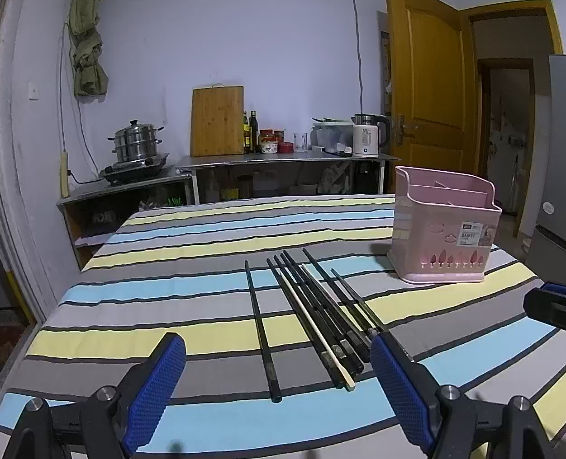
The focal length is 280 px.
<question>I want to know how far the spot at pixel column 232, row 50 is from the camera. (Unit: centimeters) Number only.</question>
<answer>147.4</answer>
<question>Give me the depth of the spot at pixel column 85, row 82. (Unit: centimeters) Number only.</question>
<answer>118.6</answer>
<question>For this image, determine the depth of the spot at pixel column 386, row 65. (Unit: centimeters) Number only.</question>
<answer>168.1</answer>
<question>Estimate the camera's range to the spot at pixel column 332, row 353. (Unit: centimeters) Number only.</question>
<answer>22.6</answer>
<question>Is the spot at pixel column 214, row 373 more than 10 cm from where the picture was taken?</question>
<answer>yes</answer>
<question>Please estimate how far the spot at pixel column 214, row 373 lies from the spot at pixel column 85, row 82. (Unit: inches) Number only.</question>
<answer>71.4</answer>
